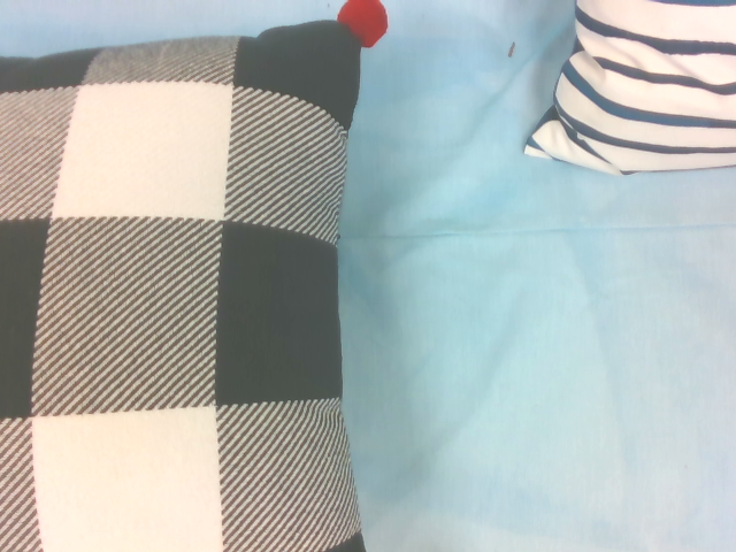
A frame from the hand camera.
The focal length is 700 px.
Camera-to-pillow located at (162,309) range in inches? Round it.
8 inches or so.
Using depth, how far is pixel (96,497) from pixel (74,301) in inches? Round it.
My estimate is 2 inches.
depth of pixel (58,487)
In inches, please. Round it.
Maybe 8 inches.
Quick one: depth of pixel (61,403) in inches? Round it.
It's roughly 8 inches from the lens.
